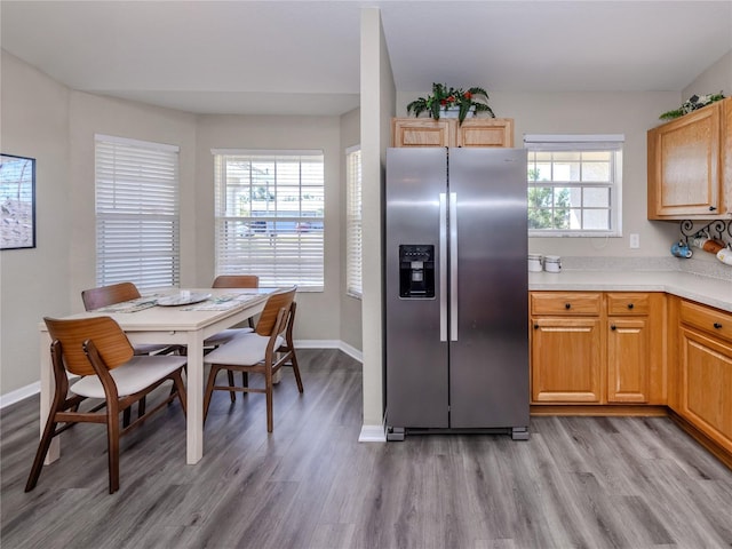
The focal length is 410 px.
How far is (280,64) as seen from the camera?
128 inches

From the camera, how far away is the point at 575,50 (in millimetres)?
2877

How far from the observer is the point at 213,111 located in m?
4.38

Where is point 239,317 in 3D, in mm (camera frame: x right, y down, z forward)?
(-851, 289, 2787)

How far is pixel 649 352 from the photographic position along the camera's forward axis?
274cm

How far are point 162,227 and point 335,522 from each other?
3614 mm

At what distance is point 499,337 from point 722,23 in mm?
2385

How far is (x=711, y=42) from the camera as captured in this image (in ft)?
9.10

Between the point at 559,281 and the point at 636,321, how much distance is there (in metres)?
0.54

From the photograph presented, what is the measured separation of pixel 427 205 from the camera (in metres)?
2.44

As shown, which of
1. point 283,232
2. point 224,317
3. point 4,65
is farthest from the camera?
point 283,232

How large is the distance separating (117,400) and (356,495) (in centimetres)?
127

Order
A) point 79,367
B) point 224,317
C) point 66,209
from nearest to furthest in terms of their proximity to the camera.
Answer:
point 79,367 → point 224,317 → point 66,209

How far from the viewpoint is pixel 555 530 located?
1.74 metres

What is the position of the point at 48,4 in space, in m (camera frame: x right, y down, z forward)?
(-1.91, -1.63, 2.49)

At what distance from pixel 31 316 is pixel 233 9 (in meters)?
2.82

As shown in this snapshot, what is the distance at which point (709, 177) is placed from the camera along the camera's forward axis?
8.75 ft

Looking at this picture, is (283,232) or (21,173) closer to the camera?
(21,173)

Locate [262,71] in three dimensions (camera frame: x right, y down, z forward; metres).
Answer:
(-0.84, -1.65, 3.37)

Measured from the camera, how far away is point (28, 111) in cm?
323

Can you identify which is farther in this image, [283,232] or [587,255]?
[283,232]

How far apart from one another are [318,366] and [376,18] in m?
2.91

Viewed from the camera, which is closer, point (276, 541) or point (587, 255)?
point (276, 541)
